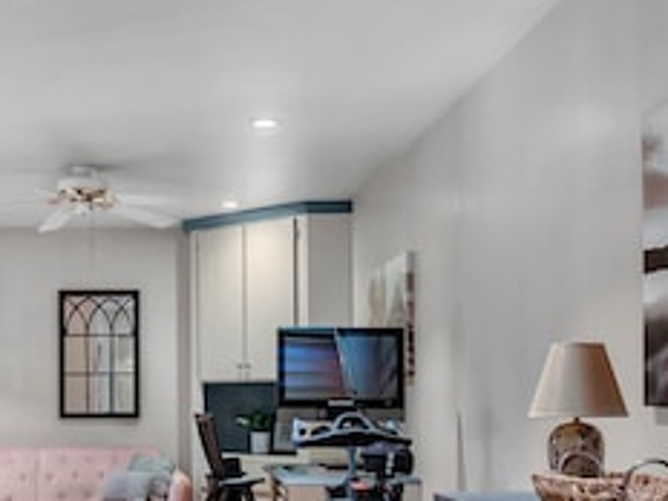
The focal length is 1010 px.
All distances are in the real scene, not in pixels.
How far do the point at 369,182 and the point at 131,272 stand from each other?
2218mm

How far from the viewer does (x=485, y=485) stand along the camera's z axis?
4223 millimetres

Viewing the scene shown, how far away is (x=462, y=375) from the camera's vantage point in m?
4.68

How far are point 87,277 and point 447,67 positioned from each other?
4.26 metres

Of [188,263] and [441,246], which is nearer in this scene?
[441,246]

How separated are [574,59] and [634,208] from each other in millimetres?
674

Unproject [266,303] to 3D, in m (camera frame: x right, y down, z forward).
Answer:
(-0.49, 0.39, 7.26)

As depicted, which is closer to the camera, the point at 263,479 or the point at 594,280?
the point at 594,280

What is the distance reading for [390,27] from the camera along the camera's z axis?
149 inches

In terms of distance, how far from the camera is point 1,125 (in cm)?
477

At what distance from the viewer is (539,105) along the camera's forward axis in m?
3.77

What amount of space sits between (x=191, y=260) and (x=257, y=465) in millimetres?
1700

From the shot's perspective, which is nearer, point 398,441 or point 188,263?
point 398,441

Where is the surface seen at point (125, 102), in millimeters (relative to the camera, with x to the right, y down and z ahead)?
(-933, -651, 4519)

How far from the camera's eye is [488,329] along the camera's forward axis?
4.32 metres

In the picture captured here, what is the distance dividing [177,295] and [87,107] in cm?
337

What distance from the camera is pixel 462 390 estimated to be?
4.67 m

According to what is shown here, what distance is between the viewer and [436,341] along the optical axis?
202 inches

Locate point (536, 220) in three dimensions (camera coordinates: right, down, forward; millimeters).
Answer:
(695, -90, 3765)

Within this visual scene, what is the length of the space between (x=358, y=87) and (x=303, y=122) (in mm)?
585

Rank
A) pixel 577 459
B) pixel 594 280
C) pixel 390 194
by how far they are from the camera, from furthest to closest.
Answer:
pixel 390 194, pixel 594 280, pixel 577 459

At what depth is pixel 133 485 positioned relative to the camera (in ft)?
23.1

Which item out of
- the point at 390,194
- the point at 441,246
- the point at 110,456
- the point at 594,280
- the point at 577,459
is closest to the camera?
the point at 577,459
